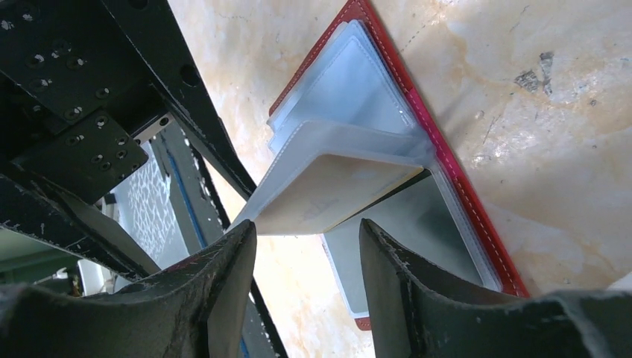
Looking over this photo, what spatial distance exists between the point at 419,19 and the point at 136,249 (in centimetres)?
17.1

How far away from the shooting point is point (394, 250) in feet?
0.34

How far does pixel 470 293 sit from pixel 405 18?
0.12m

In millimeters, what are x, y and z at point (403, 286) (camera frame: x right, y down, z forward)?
(22, 26, 80)

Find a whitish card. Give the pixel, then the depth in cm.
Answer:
(335, 198), 15.0 cm

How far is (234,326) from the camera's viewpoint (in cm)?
10.7

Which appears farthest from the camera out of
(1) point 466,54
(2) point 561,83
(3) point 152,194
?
(3) point 152,194

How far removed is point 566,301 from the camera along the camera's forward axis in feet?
0.11

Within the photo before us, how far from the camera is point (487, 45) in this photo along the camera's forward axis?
0.12 meters

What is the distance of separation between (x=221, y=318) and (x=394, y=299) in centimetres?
4.9

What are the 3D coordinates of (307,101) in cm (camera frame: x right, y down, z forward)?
(-0.5, -4.6, 18.9)

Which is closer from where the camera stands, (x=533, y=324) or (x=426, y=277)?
(x=533, y=324)

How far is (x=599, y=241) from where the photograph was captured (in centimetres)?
10.5

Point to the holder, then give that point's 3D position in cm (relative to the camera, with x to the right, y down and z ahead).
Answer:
[447,160], at (5.6, -0.9, 13.7)

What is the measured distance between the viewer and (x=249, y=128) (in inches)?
10.41

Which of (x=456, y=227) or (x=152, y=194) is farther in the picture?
(x=152, y=194)

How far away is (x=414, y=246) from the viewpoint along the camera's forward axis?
0.491 feet

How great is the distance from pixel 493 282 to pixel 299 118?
132mm

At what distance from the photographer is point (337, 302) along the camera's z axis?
215mm
